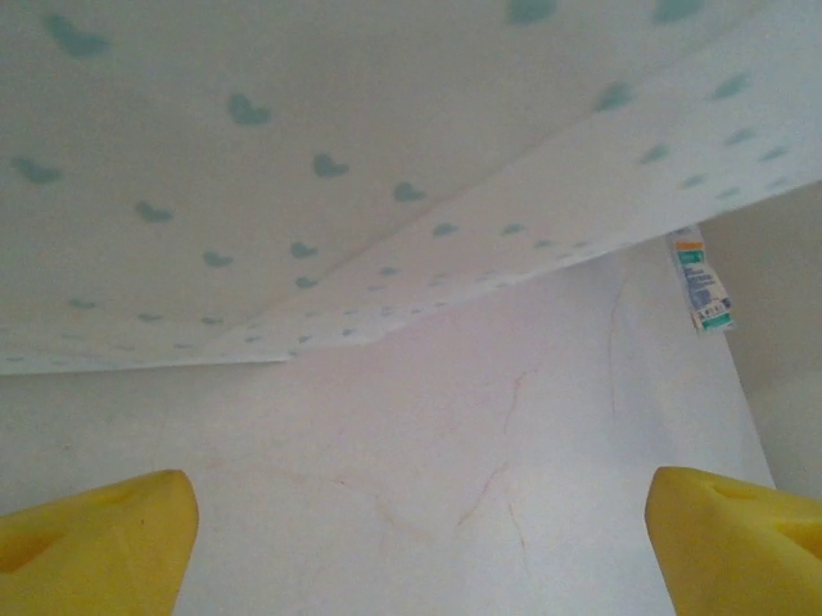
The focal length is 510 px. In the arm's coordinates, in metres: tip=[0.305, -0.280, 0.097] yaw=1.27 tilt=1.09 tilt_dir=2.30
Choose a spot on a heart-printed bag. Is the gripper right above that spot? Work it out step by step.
Heart-printed bag: pixel (321, 167)
Where the gripper would land: (226, 508)
Offset right in the picture ≈ -0.050 m (as if seen from straight overhead; perspective puts the point's pixel right of the landing spot)
Offset up in the picture ≈ 0.024 m
Picture right, in the arm's axes = (cos(yaw), sin(yaw)) = (cos(1.27), sin(1.27)) = (0.296, 0.955)
Picture up, in the arm's axes = (-sin(yaw), cos(yaw)) = (-0.955, 0.296)
Move = offset right · picture right + offset up · picture up = -0.050 · (0.296, 0.955) + 0.024 · (-0.955, 0.296) = (-0.038, -0.041) m
New position = tip + move = (0.305, -0.280) + (-0.038, -0.041) = (0.267, -0.321) m
Length of the move = √((-0.038)² + (-0.041)²) = 0.056 m
Lined up (within 0.02 m)? 0.056 ≥ 0.02, so no
